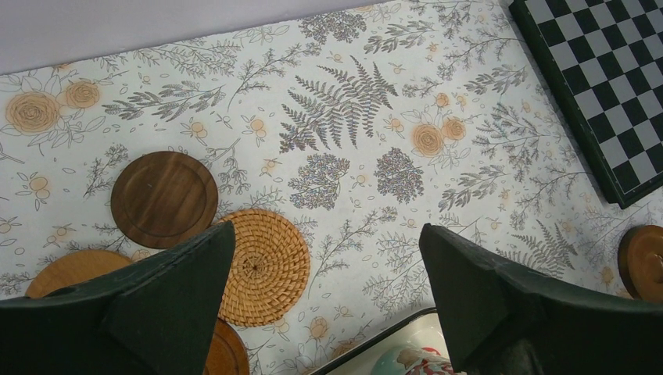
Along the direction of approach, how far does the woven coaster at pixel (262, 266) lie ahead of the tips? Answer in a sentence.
For the fingertips to be even with the woven coaster at pixel (262, 266), the arm must advance 0.067 meters.
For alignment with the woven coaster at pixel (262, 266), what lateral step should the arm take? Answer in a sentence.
The lateral shift required before the jaws line up with the woven coaster at pixel (262, 266) is 0.064 meters to the left.
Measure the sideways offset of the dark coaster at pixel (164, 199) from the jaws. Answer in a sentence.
The left/right gap between the gripper fingers and the dark coaster at pixel (164, 199) measures 0.151 meters to the left.
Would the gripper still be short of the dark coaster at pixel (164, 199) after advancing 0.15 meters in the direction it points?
no
